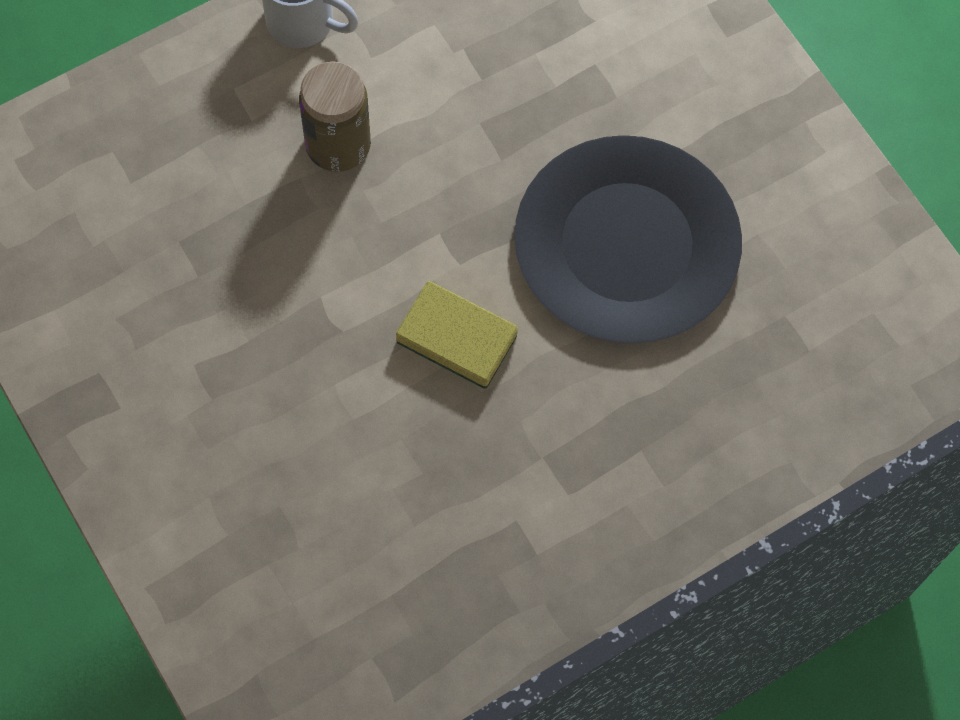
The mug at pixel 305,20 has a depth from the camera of 7 ft.
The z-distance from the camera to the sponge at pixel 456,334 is 6 ft.
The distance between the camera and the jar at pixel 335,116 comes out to 6 ft.
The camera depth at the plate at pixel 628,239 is 6 ft.
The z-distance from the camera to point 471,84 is 7 ft.
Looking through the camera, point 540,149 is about 7 ft away.
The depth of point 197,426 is 6 ft.
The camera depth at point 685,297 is 6 ft.
